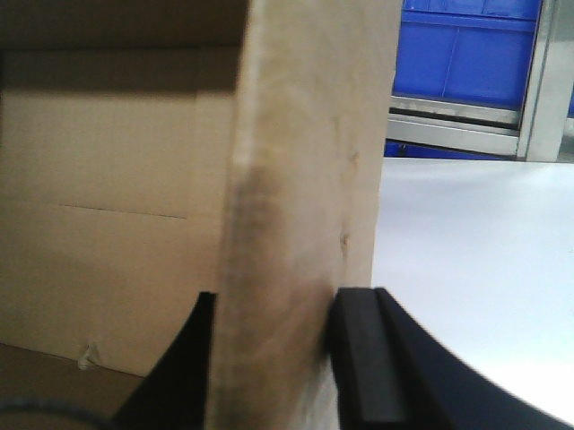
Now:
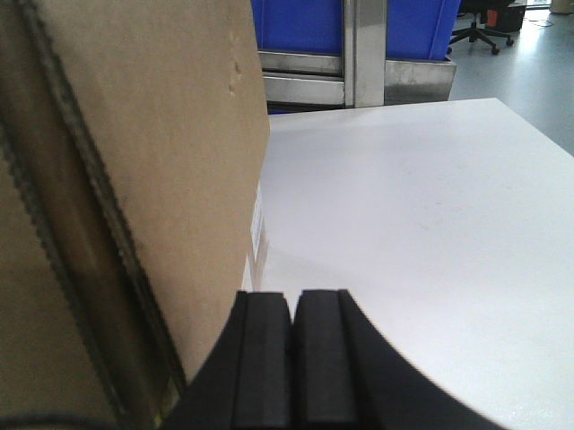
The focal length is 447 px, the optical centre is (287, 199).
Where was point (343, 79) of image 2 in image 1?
[518, 132]
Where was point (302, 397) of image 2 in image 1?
on the gripper
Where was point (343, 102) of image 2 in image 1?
[515, 154]
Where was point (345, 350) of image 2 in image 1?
on the gripper
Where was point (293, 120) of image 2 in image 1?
[463, 168]
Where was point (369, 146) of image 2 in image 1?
[534, 211]
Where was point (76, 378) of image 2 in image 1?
out of view
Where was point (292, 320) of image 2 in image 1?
on the gripper
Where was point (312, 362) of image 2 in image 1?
on the gripper
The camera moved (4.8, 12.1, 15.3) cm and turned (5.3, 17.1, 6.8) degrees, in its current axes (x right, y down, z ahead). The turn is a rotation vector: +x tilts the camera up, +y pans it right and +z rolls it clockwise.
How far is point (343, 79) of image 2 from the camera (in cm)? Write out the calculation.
Same point in image 1: (518, 132)
Lens distortion: small
Corrected for the turn = (518, 132) rotated by (-5.3, -17.1, -6.8) degrees = (360, 162)
Shift in y = 162 - 79 = 83 px
Pixels from centre = 162 - 199 = -37 px
Depth = (focal length * move down - pixels from centre * move ahead) / shift = (447 * 12.1 - (-37) * 15.3) / 83 = (5408.7 - (-566.1)) / 83 = 5974.8 / 83 = 72.0 cm
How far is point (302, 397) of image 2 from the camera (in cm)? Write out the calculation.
Same point in image 1: it moves with the camera, so can't triangulate
Depth by eye: about 7.5 cm
